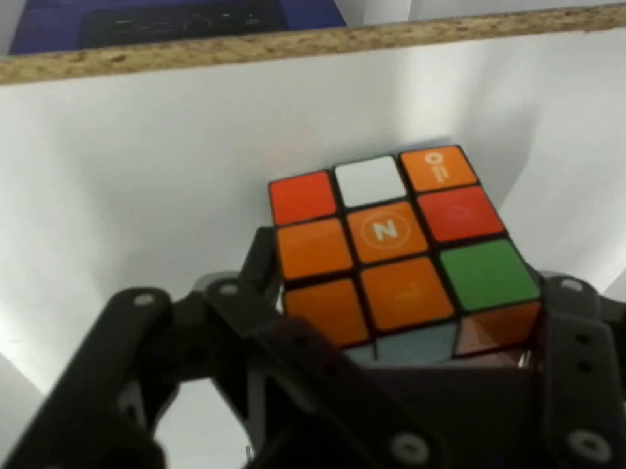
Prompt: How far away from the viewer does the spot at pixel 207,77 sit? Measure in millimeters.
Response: About 124 millimeters.

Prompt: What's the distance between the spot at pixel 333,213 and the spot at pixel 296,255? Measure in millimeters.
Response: About 18 millimeters.

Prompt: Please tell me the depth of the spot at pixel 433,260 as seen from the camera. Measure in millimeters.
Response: About 132 millimeters.

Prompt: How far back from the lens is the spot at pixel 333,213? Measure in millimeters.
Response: About 142 millimeters.

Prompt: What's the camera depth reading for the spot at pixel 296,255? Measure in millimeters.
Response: About 135 millimeters.

